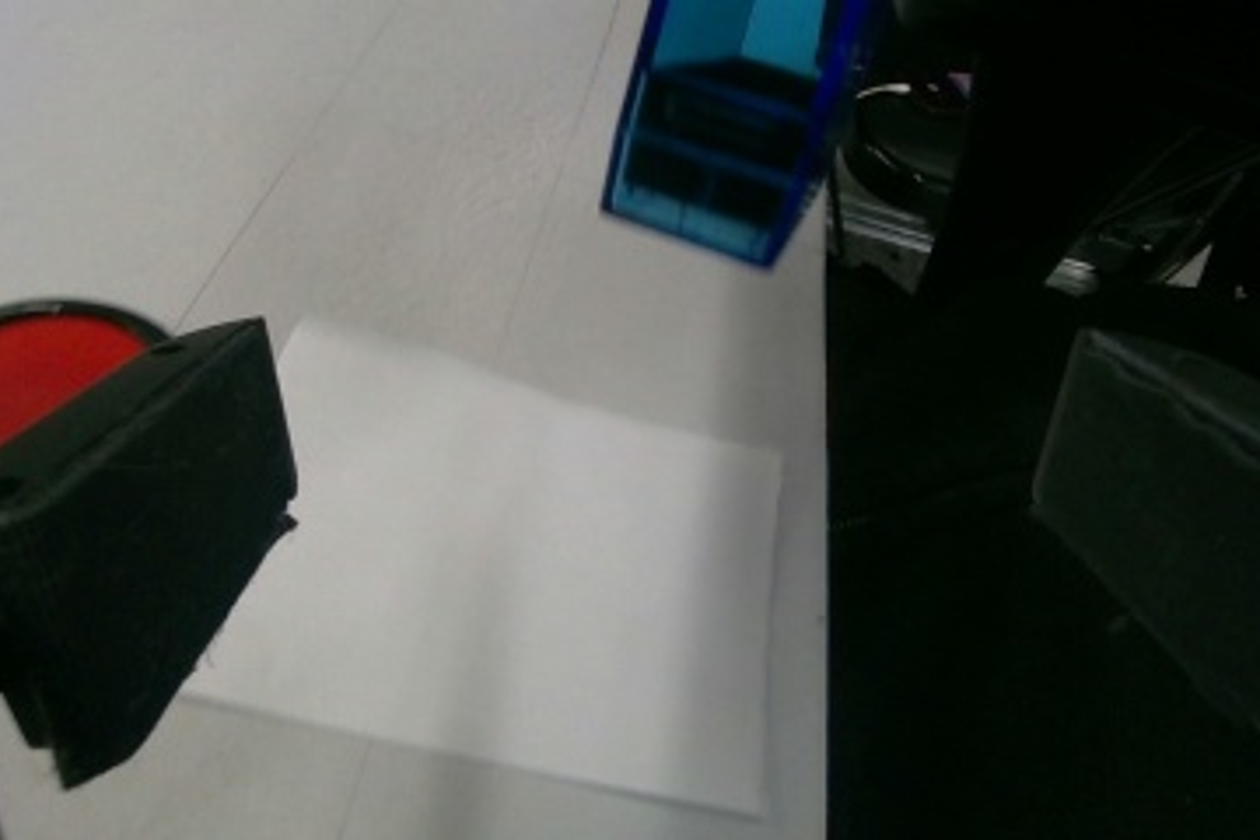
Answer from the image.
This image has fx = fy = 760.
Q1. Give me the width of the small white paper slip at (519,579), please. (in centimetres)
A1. 13cm.

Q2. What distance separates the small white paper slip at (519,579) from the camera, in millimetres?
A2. 198mm.

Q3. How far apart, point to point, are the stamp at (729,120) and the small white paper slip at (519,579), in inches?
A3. 5in.

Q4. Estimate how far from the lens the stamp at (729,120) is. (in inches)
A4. 5in.

